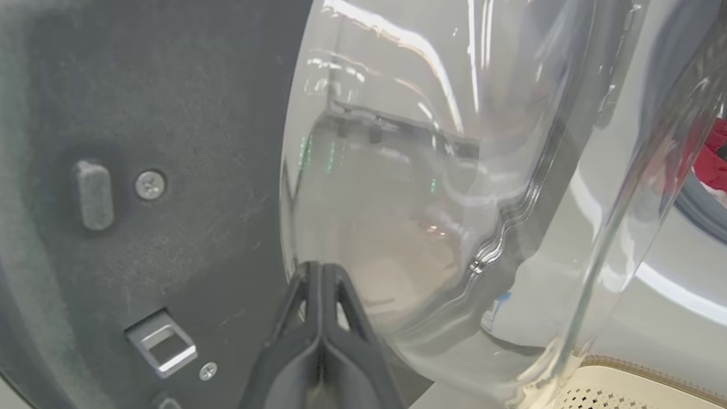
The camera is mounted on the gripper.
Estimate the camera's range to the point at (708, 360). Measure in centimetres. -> 45.7
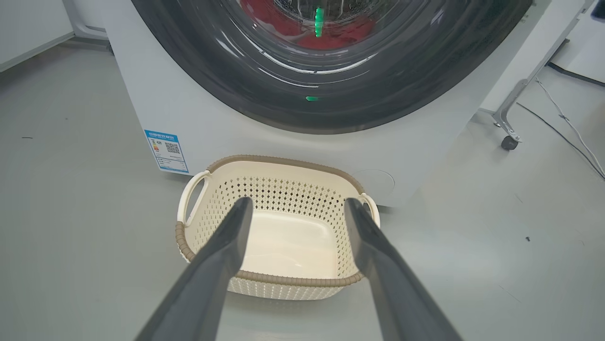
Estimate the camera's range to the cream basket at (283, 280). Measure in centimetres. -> 26.9
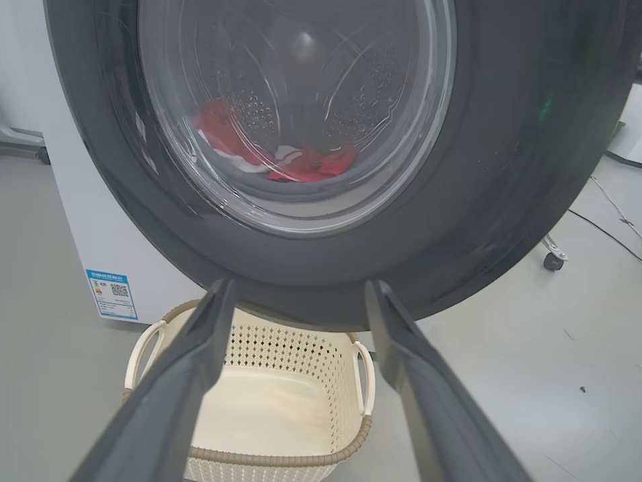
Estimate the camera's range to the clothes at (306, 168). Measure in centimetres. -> 41.1
